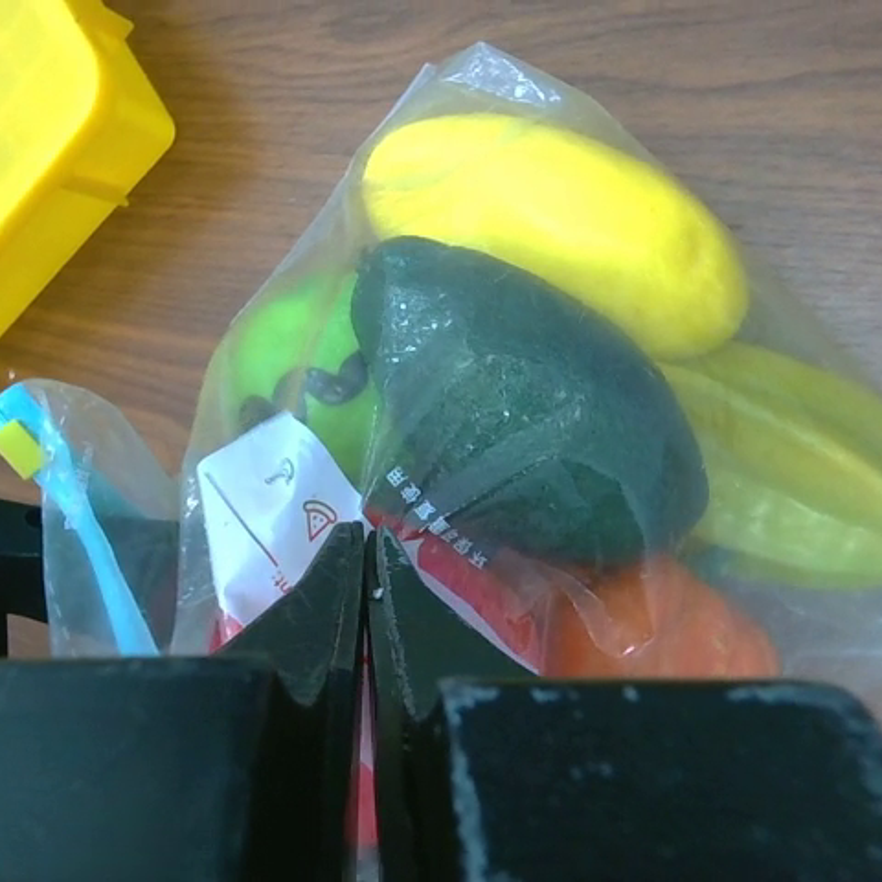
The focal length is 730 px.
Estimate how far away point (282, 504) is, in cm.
15.4
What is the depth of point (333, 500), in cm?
15.1
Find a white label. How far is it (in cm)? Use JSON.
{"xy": [276, 491], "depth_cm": 15.5}
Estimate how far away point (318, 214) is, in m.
0.285
